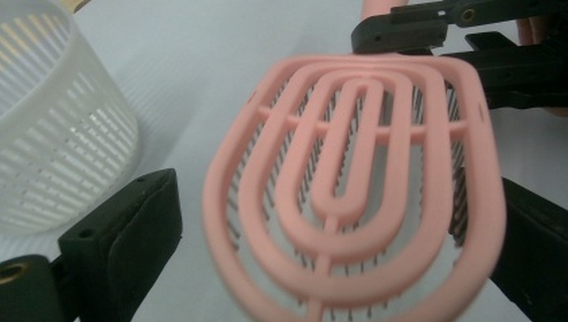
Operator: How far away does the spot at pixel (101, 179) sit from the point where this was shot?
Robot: about 205 millimetres
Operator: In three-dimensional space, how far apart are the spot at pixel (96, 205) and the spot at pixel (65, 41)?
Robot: about 116 millimetres
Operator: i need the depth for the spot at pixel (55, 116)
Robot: about 157 millimetres
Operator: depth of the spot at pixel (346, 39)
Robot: about 290 millimetres
